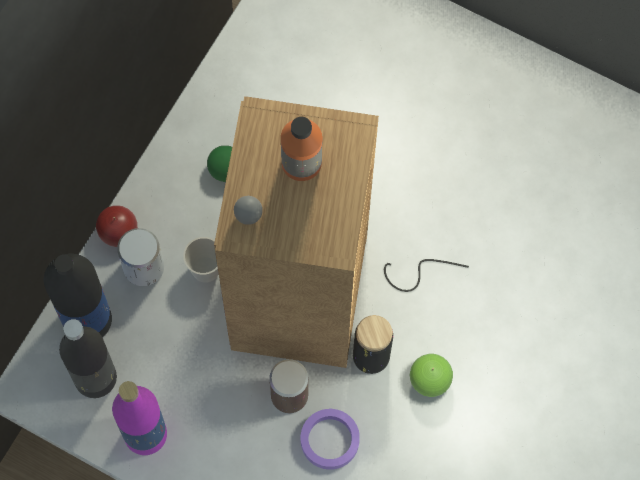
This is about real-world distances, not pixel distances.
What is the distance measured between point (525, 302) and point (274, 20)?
0.72m

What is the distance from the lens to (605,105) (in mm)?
3167

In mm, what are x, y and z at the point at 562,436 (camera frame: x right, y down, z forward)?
(424, 344, 2953)

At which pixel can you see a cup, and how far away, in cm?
[201,259], 305.4 cm

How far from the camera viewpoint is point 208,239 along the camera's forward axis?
2992mm

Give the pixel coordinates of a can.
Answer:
(140, 257)

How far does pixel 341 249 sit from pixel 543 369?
2.136 feet

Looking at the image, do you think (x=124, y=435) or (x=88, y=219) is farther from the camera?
(x=88, y=219)

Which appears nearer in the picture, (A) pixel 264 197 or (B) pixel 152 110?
(A) pixel 264 197

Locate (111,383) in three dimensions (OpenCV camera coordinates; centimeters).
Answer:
(-36.4, 25.1, 294.8)

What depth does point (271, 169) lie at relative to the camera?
8.337 feet

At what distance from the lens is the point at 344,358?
293.6 centimetres

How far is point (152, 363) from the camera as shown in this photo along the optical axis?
2992mm

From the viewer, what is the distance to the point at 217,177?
307.0cm

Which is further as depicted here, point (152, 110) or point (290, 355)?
point (152, 110)

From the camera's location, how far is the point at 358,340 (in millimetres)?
2853

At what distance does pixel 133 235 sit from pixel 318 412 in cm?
44.8

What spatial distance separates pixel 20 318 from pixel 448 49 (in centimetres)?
105.4

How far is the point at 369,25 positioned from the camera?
10.565 feet
